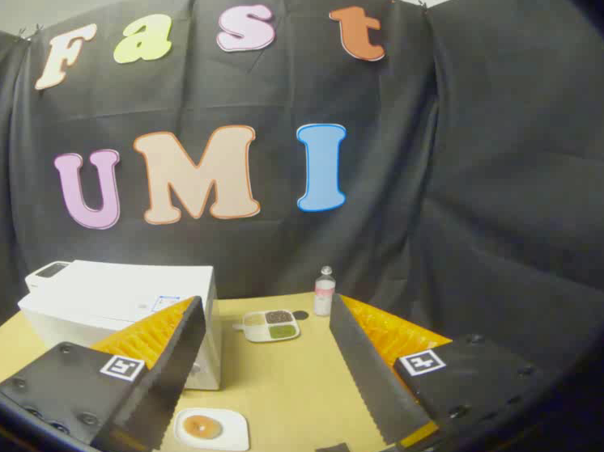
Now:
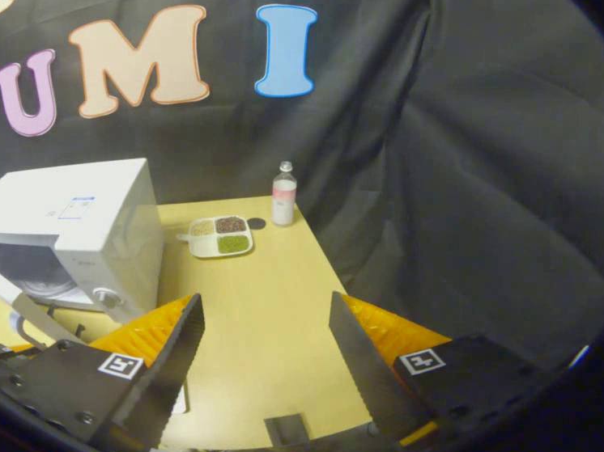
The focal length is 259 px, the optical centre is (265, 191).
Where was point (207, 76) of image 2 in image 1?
[258, 194]
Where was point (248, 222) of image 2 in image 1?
[294, 314]
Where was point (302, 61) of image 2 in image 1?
[335, 177]
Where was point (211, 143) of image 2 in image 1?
[262, 249]
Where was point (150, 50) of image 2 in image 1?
[208, 168]
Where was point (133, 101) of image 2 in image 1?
[195, 214]
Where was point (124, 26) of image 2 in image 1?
[184, 139]
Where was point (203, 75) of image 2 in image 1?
[254, 194]
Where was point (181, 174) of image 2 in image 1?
[235, 275]
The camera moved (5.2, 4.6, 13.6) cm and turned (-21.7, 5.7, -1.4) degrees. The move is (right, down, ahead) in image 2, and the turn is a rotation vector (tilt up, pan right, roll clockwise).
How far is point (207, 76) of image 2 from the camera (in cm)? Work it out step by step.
In image 1: (258, 194)
Lens distortion: too large to triangulate
Estimated depth ≈ 56.6 cm
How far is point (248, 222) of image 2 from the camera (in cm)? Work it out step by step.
In image 1: (294, 314)
Lens distortion: too large to triangulate
Estimated depth ≈ 69.9 cm
